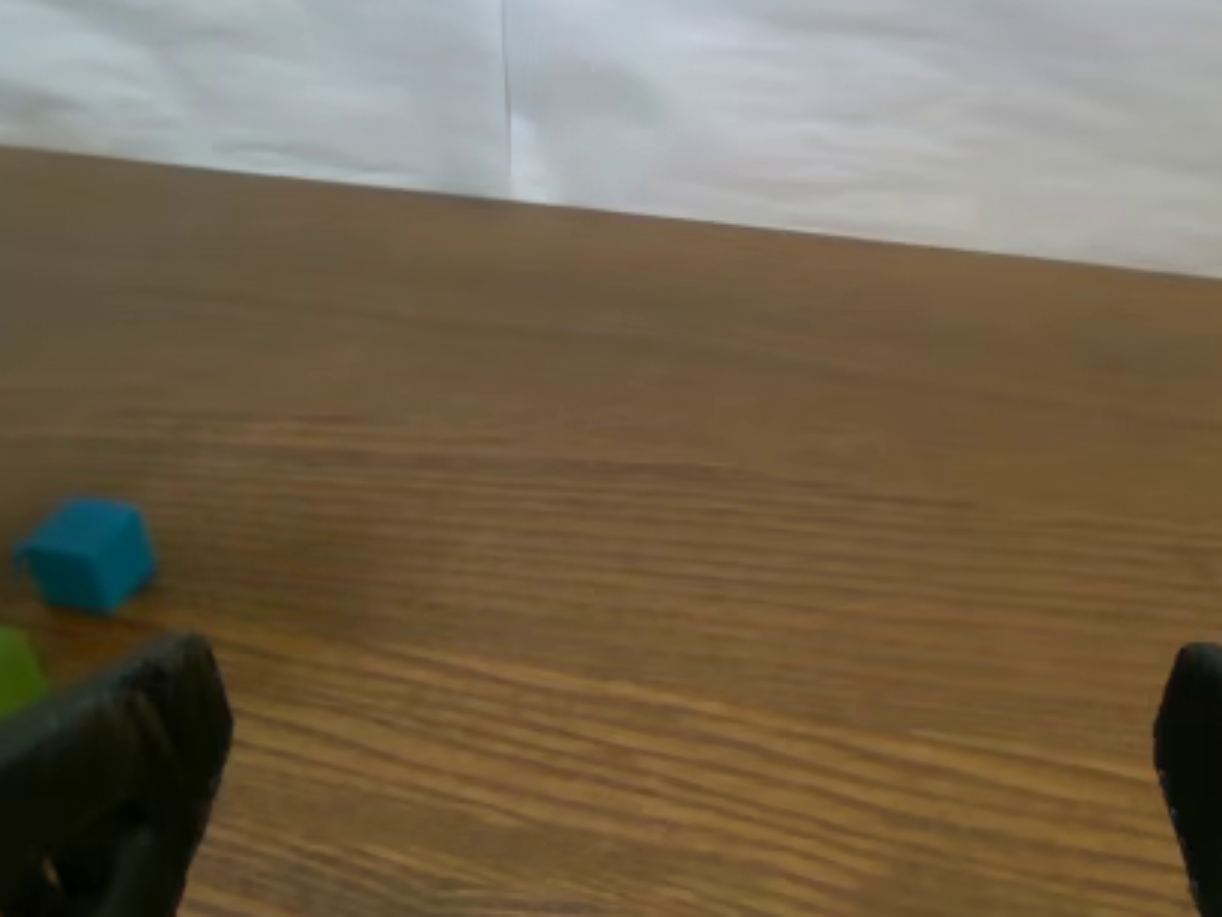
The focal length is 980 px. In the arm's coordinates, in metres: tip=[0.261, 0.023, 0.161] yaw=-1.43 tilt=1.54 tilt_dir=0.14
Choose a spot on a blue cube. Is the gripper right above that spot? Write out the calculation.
Blue cube: pixel (82, 557)
Going straight down, the gripper lands: below the image
Gap right in the image ≈ -0.196 m
Gap up in the image ≈ 0.176 m
Image right, in the arm's axes = (cos(yaw), sin(yaw)) = (cos(-1.43), sin(-1.43)) = (0.140, -0.990)
Image up, in the arm's axes = (-sin(yaw), cos(yaw)) = (0.990, 0.140)
Move = gap right · image right + gap up · image up = -0.196 · (0.140, -0.990) + 0.176 · (0.990, 0.140) = (0.147, 0.219) m
Target = tip + move = (0.261, 0.023) + (0.147, 0.219) = (0.408, 0.242) m
Length of the move = √(0.147² + 0.219²) = 0.264 m
Lined up (within 0.02 m)? 0.264 ≥ 0.02, so no
